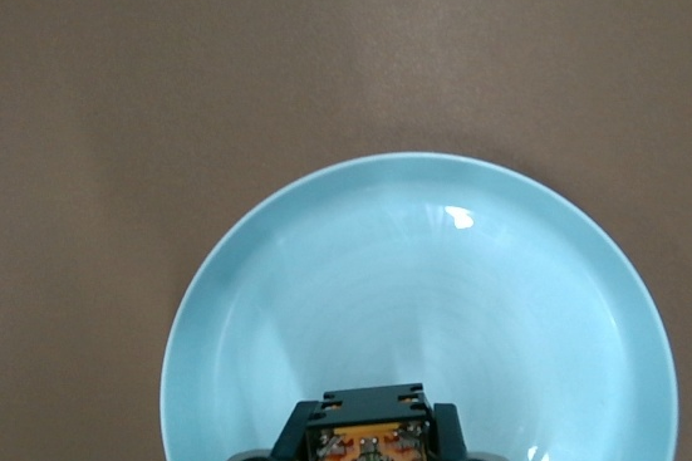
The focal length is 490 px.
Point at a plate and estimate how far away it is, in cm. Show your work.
Position in the image: (440, 270)
Opposite edges: (179, 306), (669, 348)
Size in the image = sqrt((669 - 179)^2 + (348 - 306)^2) = 492 px
Actual size ≈ 17.6 cm
Depth = focal length * actual size / size in the image = 490 * 17.6 / 492 = 17.5 cm
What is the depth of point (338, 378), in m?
0.19
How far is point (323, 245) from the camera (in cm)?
18.8
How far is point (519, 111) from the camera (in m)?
0.19
